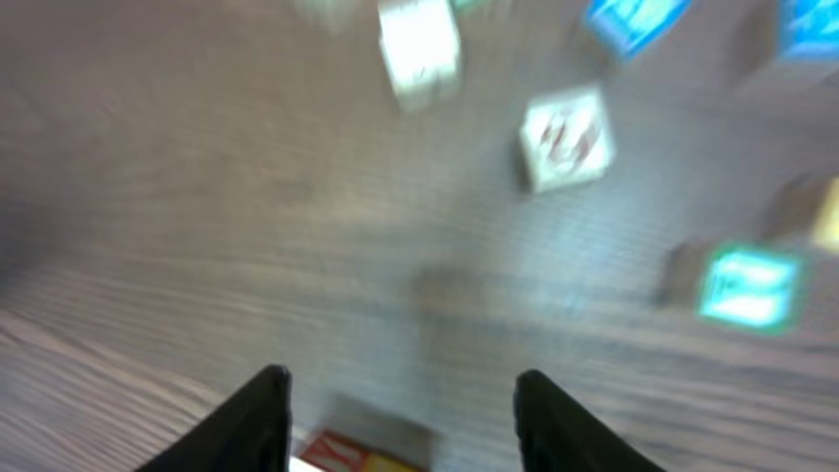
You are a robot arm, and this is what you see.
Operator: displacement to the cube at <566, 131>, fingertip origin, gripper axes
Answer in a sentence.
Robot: The arm brings its fingertips to the cube at <566, 131> by translating the gripper 0.063 m right, 0.036 m up and 0.109 m forward.
